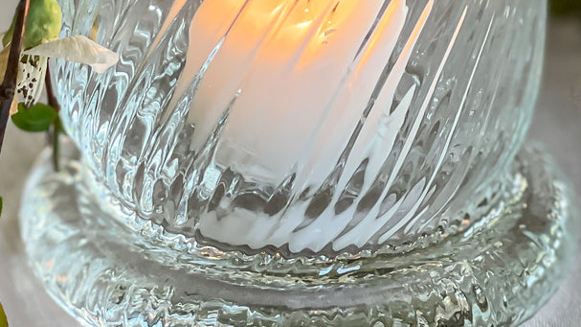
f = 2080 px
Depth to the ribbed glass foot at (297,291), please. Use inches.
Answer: 12.9 in.
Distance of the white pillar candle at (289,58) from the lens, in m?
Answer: 0.315 m.
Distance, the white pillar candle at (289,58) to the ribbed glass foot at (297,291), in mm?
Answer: 39 mm.
